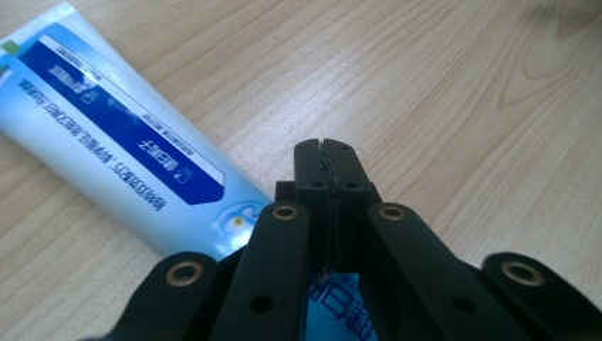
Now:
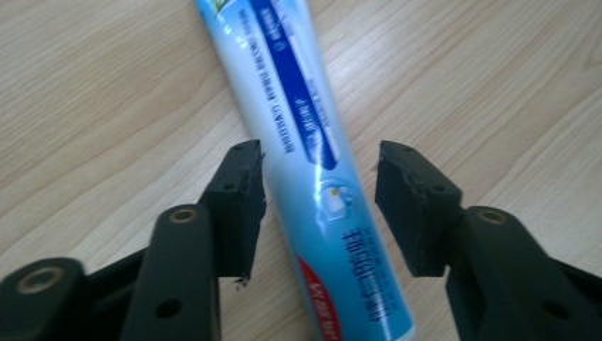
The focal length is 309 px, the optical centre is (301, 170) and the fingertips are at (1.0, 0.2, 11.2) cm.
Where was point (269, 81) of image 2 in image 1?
[95, 142]
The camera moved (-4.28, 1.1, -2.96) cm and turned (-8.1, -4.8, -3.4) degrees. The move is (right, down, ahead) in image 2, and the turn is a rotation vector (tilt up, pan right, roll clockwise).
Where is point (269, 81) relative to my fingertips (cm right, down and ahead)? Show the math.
In image 1: (95, 142)
Lens distortion: small
With the camera's turn undone = (95, 142) rotated by (8.1, 4.8, 3.4) degrees = (129, 88)
Disparity in x = 129 - 269 = -140 px
Pixels from centre = 129 - 301 = -172 px
Depth = (focal length * move right - pixels from centre * move ahead) / disparity = (309 * (-4.28) - (-172) * (-2.96)) / (-140) = (-1322.52 - 509.12) / (-140) = -1831.64 / (-140) = 13.1 cm
Right of the camera = (x - centre x) * depth / focal length = (269 - 301) * 13.1 / 309 = -1.4 cm
Down from the camera = (y - centre y) * depth / focal length = (81 - 170) * 13.1 / 309 = -3.8 cm
From the fingertips = (right, down, depth) - fingertips = (-1.4, -3.8, 13.1) - (1.0, 0.2, 11.2) = (-2.4, -4.0, 1.9) cm
Would the fingertips close on that exact spot? no
